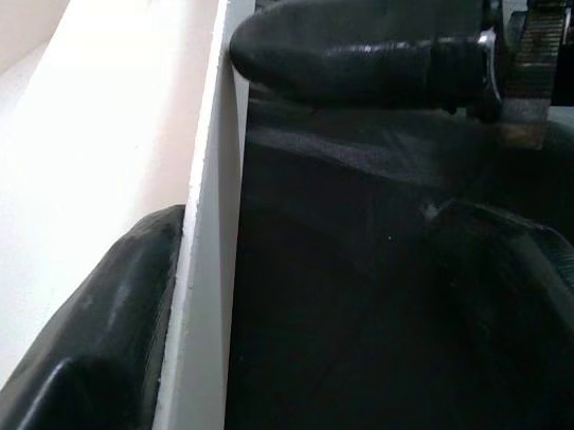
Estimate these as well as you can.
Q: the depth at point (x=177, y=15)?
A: 18.0 cm
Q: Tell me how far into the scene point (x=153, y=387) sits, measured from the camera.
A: 6.3 cm
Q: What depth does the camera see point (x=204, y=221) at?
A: 7.9 cm
